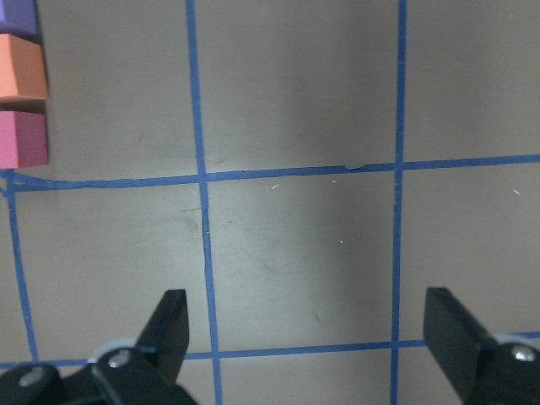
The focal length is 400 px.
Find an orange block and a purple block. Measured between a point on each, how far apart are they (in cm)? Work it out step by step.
Orange block: at (23, 83), depth ≈ 41.4 cm
Purple block: at (18, 17), depth ≈ 41.3 cm
Gap in the image plane ≈ 7.1 cm
Depth gap = 41.4 − 41.3 = 0.1 cm
Straight-line distance = √(gap in the image plane² + depth gap²) = √(7.1² + 0.1²) = 7.1 cm
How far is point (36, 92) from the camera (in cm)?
43.8
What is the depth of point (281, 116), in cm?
47.0
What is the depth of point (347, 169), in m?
0.484
